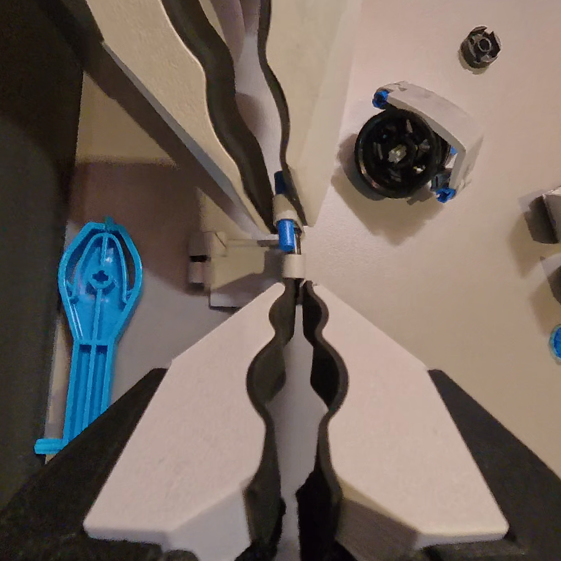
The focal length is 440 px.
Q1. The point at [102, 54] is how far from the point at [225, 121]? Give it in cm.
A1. 7.9 centimetres.

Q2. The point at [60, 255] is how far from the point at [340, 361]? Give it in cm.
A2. 10.6 centimetres.

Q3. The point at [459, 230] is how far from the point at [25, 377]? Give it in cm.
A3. 16.9 centimetres.

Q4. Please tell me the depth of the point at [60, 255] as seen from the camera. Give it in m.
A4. 0.152 metres.

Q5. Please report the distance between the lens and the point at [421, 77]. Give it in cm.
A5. 19.5 centimetres.

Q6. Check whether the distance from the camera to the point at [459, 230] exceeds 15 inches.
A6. No.

